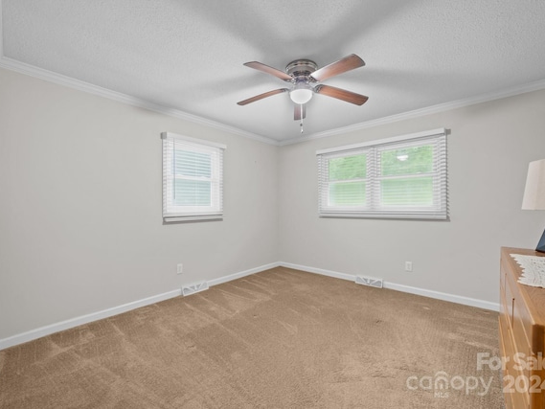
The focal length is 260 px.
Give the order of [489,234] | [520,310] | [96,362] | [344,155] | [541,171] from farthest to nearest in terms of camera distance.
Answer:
[344,155], [489,234], [96,362], [541,171], [520,310]

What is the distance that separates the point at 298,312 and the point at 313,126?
277 cm

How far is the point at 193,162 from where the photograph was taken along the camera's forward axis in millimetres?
3643

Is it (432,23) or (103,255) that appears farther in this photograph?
(103,255)

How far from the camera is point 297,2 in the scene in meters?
1.59

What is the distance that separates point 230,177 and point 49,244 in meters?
2.40

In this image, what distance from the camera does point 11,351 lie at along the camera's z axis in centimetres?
209

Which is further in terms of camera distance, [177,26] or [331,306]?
[331,306]

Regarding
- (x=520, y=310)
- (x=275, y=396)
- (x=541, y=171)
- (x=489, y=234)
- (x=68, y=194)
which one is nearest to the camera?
(x=520, y=310)

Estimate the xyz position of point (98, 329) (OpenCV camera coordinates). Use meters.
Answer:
(-1.70, 1.22, 2.48)

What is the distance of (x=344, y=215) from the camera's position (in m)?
4.15

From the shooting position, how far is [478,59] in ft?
7.31

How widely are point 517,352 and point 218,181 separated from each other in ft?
11.6

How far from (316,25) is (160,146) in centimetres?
232

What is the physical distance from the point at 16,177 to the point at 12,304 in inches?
43.2

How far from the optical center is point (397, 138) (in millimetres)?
3586

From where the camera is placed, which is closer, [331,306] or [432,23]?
[432,23]

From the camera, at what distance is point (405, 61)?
7.38 ft

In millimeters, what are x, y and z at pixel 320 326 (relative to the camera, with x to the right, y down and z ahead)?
(480, 1222, 2583)

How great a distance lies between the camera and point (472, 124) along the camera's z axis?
3074 mm

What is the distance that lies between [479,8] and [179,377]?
125 inches

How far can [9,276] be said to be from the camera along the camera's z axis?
2169 millimetres

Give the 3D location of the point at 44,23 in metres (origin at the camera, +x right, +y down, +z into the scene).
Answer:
(-1.58, -1.25, 1.75)
